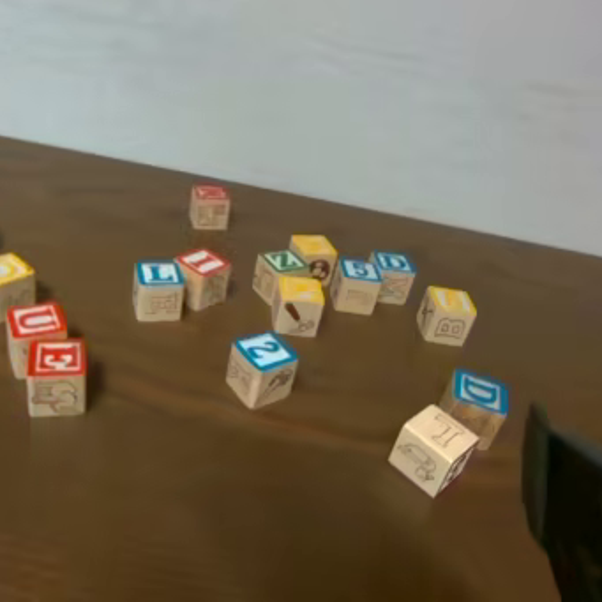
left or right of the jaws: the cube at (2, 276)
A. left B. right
A. left
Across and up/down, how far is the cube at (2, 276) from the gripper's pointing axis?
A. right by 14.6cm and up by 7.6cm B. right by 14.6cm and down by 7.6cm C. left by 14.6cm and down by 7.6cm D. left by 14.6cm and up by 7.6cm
C. left by 14.6cm and down by 7.6cm
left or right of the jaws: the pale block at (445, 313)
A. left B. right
B. right
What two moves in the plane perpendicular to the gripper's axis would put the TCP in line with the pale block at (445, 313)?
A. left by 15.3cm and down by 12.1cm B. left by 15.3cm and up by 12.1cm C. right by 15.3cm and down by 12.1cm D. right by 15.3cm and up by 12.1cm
C. right by 15.3cm and down by 12.1cm
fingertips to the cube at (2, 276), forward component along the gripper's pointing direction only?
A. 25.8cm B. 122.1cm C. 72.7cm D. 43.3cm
A. 25.8cm
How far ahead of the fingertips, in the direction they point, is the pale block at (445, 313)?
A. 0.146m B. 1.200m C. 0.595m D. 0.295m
D. 0.295m
